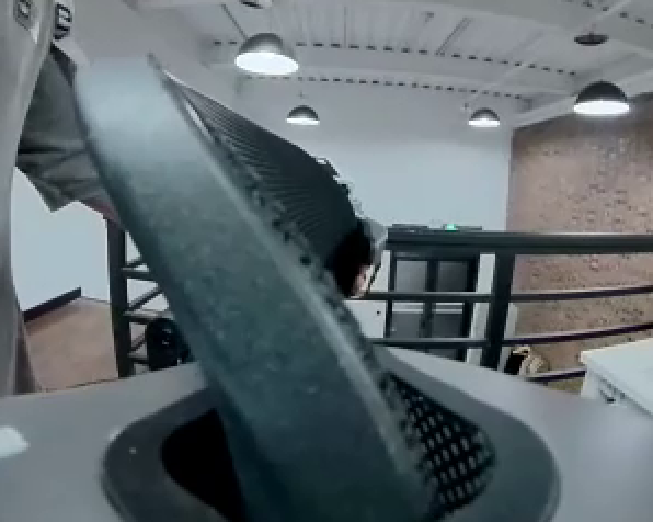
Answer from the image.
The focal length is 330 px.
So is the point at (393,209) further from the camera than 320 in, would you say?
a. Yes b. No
b
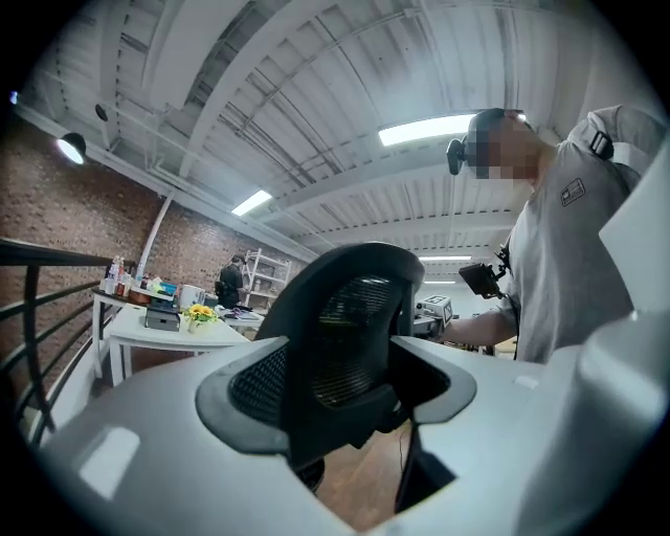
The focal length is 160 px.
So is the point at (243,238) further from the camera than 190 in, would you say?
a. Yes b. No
b
